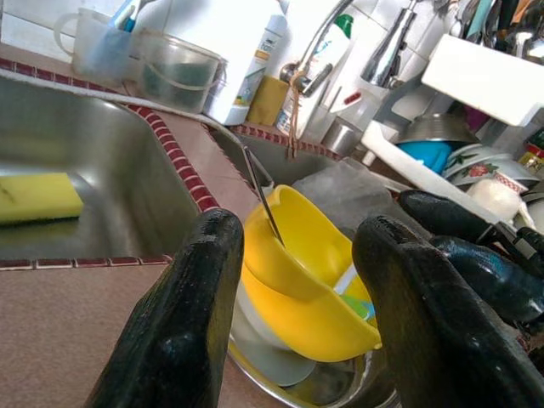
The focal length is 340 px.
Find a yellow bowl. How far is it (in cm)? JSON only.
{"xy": [290, 280], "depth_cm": 15.6}
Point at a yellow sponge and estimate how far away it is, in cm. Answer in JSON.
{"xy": [32, 197], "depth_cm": 42.3}
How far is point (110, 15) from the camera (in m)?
0.48
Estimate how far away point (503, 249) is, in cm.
25.3
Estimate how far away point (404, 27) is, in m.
0.52
